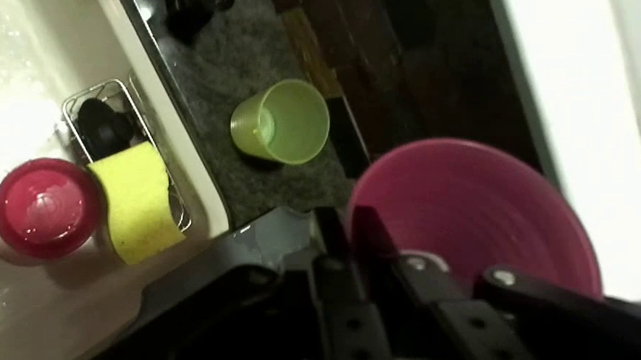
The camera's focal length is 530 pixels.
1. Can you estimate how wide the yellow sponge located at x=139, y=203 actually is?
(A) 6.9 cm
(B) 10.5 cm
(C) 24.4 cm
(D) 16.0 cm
(A) 6.9 cm
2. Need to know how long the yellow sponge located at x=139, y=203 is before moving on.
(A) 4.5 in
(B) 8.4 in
(A) 4.5 in
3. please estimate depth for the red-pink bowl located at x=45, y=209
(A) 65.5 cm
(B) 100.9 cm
(A) 65.5 cm
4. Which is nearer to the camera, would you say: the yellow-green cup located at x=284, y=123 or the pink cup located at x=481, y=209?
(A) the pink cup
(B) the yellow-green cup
(A) the pink cup
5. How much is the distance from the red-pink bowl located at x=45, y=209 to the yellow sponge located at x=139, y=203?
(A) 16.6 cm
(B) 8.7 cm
(A) 16.6 cm
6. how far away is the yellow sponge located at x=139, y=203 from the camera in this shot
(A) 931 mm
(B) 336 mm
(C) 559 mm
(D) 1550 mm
(C) 559 mm
